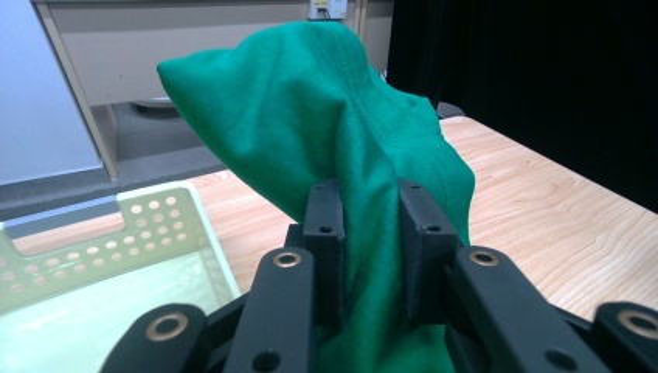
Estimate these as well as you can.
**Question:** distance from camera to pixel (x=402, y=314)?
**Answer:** About 9 cm

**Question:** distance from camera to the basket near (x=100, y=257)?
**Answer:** About 31 cm

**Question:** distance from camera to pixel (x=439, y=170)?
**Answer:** About 12 cm

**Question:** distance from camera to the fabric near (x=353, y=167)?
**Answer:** About 10 cm

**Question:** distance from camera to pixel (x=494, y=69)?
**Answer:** About 136 cm

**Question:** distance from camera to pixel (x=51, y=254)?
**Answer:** About 29 cm

